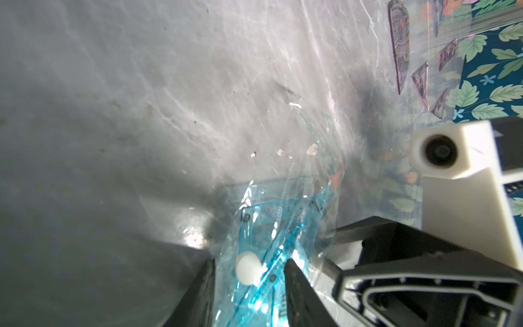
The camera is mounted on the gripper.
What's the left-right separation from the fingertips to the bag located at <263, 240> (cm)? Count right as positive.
0.6

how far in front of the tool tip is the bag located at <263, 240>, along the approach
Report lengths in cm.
1.8

